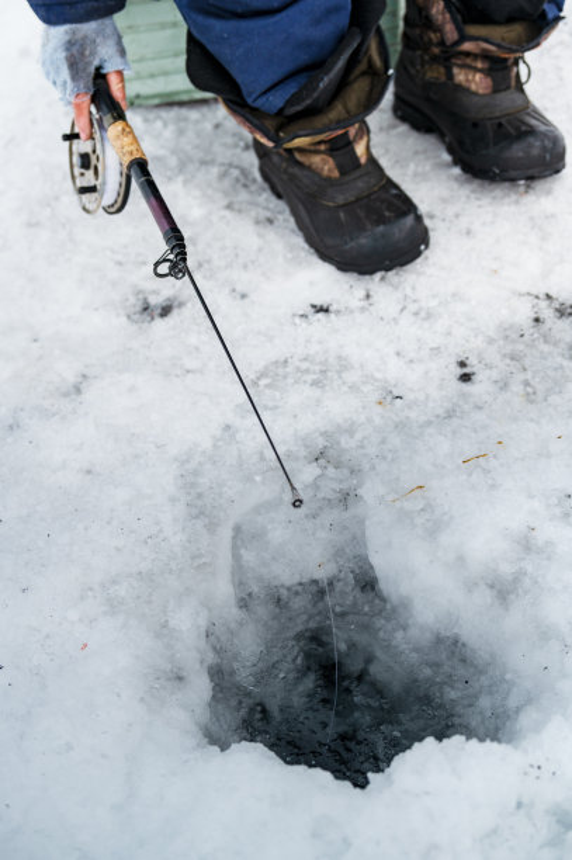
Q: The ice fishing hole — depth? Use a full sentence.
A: In camera coordinates, the ice fishing hole has a depth of 40.2 in.
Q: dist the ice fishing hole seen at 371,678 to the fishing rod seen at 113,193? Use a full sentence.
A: The fishing rod seen at 113,193 lies at a distance from the ice fishing hole seen at 371,678 of about 23.8 in.
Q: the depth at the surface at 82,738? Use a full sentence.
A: The depth of the surface at 82,738 is 38.6 in.
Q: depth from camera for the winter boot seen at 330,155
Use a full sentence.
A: The estimated depth of the winter boot seen at 330,155 from the camera is 48.3 in.
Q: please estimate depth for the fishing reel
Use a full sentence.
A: The fishing reel has a depth from the camera of 45.3 in.
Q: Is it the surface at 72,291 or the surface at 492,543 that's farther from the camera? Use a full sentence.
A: Of the surface at 72,291 and the surface at 492,543, the camera is farther from the surface at 72,291.
